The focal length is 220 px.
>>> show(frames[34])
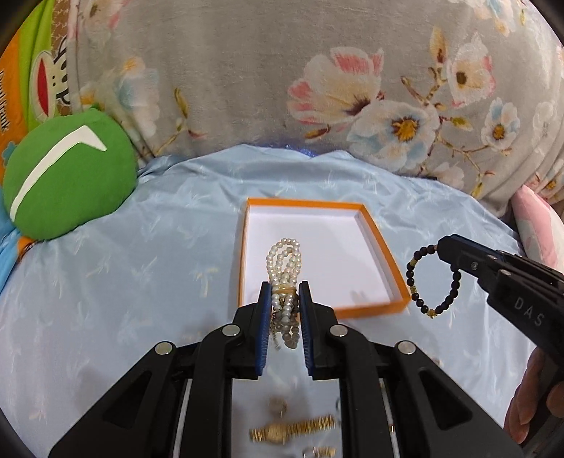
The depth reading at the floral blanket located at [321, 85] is 35.0 centimetres.
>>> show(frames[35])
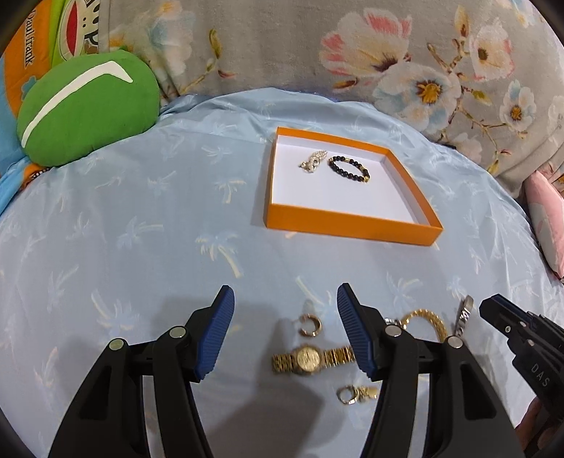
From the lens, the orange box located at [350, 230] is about 21.7 centimetres away.
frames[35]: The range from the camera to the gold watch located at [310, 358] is 13.0 centimetres.
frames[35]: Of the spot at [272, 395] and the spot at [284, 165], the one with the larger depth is the spot at [284, 165].
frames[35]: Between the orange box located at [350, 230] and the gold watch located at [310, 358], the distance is 13.2 centimetres.
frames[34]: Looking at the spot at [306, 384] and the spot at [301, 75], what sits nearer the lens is the spot at [306, 384].
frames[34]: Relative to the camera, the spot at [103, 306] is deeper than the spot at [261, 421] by 5.6 centimetres.
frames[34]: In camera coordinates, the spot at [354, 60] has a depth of 30.2 centimetres.
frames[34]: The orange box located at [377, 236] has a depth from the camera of 33.2 centimetres.
